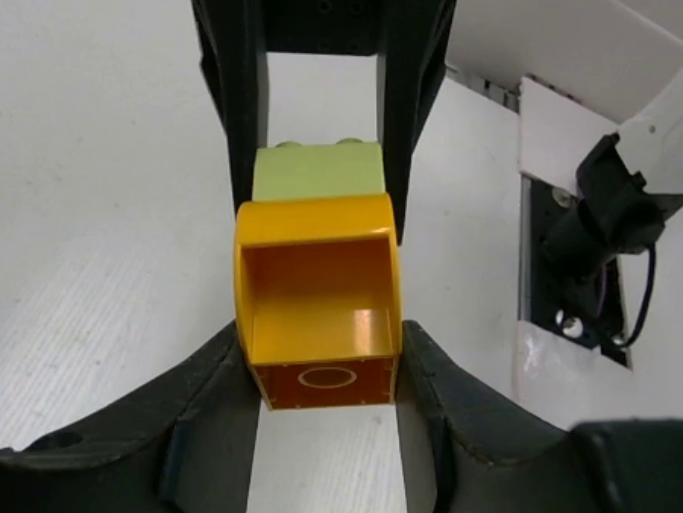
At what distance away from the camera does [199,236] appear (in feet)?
1.487

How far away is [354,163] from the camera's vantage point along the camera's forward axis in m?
0.144

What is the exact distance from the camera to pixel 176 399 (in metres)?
0.092

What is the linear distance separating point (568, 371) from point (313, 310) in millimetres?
457

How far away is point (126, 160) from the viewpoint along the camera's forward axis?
46.5cm

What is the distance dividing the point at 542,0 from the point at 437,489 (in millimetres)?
747

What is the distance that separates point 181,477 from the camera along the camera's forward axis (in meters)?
0.080

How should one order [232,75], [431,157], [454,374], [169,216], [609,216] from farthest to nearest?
[431,157]
[609,216]
[169,216]
[232,75]
[454,374]

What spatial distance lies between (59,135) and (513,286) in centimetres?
41.0

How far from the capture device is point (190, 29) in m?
0.580

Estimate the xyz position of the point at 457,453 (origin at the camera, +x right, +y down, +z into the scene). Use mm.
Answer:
(14, 23, 70)

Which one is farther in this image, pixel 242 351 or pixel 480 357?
pixel 480 357

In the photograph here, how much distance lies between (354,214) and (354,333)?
0.079 ft

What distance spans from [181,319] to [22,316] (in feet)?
0.321

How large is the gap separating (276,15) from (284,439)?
283 mm

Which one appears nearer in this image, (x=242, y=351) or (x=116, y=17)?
(x=242, y=351)

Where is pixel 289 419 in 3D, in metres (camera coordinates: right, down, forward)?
(-0.035, 0.110, 0.401)

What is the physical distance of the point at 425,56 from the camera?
150mm

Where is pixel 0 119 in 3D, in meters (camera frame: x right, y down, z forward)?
(-0.252, -0.102, 0.441)

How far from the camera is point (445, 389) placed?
0.095 meters

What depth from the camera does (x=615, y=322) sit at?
58.1 centimetres

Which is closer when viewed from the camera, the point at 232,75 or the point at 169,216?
the point at 232,75

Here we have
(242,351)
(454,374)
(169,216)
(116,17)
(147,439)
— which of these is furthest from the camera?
(116,17)
